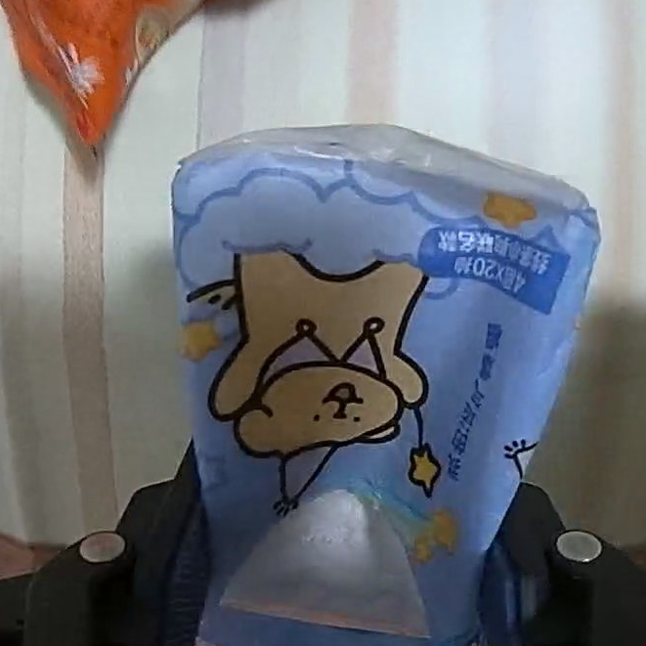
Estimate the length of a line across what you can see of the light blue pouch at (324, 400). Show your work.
Physical size ≈ 4.7 cm
Edge pixels: (185, 359), (528, 461)
Size in pixels = √((528 − 185)² + (461 − 359)²) = 358 px
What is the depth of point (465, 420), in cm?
7.4
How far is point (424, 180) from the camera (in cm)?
6.8
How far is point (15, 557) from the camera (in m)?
0.169
